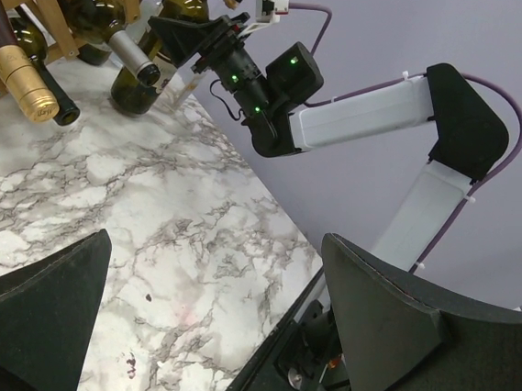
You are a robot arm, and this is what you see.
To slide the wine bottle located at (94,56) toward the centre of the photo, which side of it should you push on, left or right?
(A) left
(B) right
(A)
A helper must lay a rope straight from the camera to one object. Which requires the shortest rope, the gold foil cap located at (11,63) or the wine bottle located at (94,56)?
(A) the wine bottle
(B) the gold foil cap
(B)
